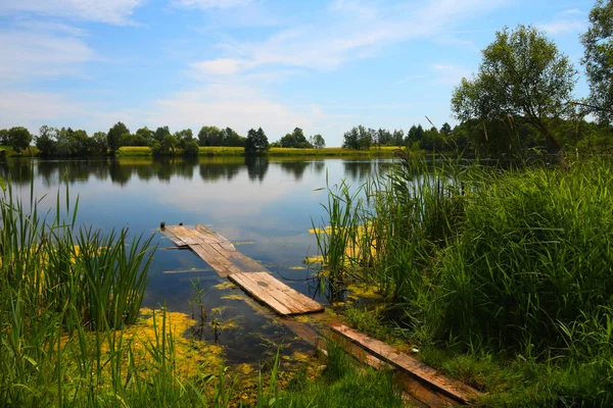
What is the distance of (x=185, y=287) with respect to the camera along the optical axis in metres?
7.22

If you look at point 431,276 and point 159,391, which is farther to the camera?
point 431,276

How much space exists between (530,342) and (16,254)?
4.35 metres

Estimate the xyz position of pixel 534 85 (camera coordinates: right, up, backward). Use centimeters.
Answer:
(1137, 593, -2186)

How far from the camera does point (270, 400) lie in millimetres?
2275

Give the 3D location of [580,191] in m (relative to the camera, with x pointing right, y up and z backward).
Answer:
(2.62, 0.12, -4.20)

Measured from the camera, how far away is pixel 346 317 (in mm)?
5266

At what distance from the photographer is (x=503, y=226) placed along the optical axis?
4.12m

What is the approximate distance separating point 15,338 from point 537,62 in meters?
24.6

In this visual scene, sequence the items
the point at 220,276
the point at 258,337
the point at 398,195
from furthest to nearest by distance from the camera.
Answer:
the point at 220,276 → the point at 398,195 → the point at 258,337

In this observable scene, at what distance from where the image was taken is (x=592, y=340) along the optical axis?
334 cm

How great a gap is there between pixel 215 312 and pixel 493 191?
3.78 m

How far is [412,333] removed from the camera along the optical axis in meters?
4.55

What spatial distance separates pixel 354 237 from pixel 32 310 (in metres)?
4.58

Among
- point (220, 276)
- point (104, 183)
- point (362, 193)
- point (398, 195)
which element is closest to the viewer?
point (398, 195)

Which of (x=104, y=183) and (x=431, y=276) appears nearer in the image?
(x=431, y=276)

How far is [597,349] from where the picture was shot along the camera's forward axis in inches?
128

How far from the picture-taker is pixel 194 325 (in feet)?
17.6

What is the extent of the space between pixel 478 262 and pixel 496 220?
434 millimetres

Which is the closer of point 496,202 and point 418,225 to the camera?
point 496,202

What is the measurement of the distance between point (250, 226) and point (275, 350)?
29.8 ft

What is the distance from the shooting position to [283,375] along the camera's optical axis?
12.8 ft

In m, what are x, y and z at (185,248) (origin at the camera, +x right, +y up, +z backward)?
(-2.76, -1.01, -10.02)
